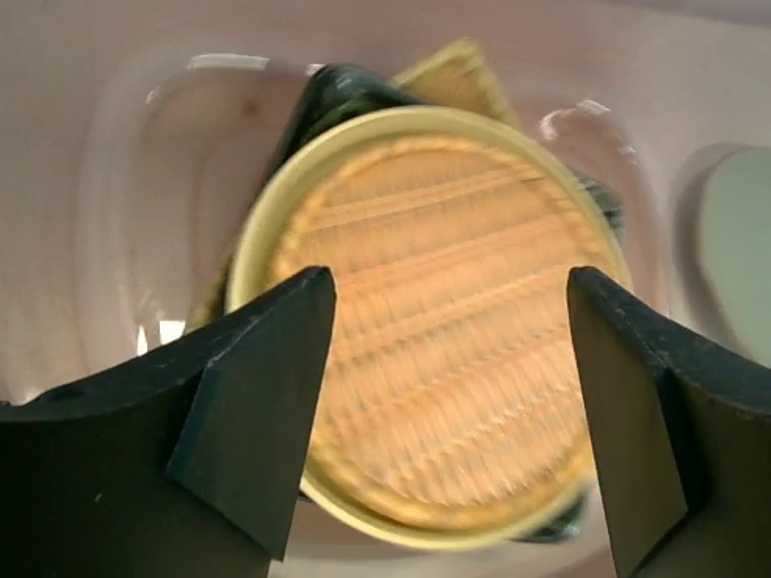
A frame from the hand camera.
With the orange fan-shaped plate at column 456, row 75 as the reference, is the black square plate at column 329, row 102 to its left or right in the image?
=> Left
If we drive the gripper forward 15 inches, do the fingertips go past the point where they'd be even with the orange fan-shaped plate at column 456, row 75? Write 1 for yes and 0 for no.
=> 1
